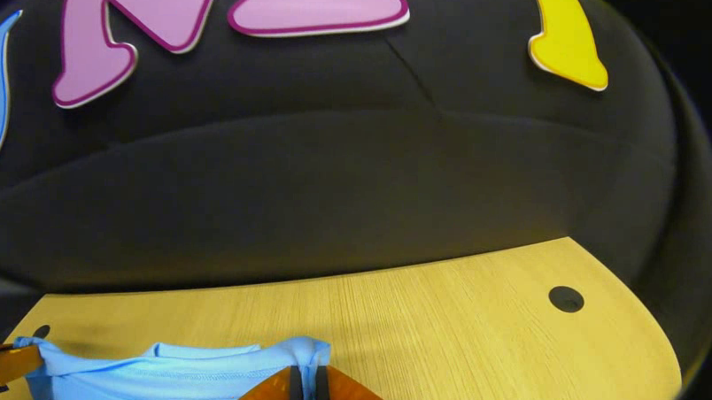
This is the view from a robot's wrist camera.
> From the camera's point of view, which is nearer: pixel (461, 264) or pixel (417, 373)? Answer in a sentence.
It looks like pixel (417, 373) is nearer.
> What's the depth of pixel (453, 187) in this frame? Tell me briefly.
About 12.4 in from the camera.
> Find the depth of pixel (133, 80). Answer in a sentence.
The camera is 7.4 in from pixel (133, 80).
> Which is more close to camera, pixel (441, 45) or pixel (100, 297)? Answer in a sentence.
Pixel (441, 45) is in front.
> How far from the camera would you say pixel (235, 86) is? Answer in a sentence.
Pixel (235, 86) sits about 8.7 in away.
